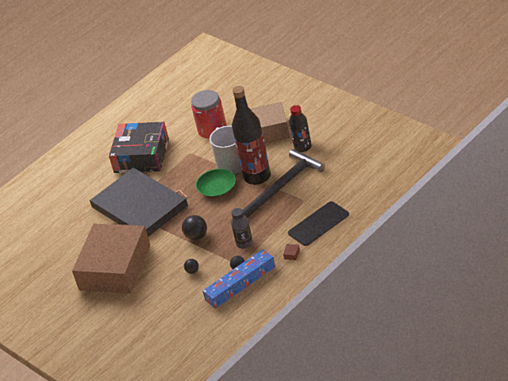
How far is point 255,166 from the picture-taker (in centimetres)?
387.0

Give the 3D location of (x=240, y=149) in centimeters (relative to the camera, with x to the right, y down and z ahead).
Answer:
(-3.7, -10.9, 384.3)

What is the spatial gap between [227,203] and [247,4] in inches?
95.66

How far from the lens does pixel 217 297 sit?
3577 millimetres

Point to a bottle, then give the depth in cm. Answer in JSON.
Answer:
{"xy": [249, 141], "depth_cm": 381.2}

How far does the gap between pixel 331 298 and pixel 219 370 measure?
35.5 cm

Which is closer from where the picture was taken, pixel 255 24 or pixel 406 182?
pixel 406 182

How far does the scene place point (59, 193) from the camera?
13.213 ft

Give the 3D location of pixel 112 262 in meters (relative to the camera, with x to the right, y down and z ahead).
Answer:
(-0.361, 0.183, 3.674)

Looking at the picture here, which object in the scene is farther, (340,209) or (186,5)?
(186,5)

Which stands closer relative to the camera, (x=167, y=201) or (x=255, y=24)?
(x=167, y=201)

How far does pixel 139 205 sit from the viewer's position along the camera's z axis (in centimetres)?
388.9

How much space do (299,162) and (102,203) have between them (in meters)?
0.55

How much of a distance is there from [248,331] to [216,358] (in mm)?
110

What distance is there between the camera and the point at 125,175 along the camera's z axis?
13.094ft

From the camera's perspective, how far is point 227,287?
3587 millimetres

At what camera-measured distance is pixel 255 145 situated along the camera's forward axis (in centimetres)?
382.6

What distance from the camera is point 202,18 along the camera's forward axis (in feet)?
20.13
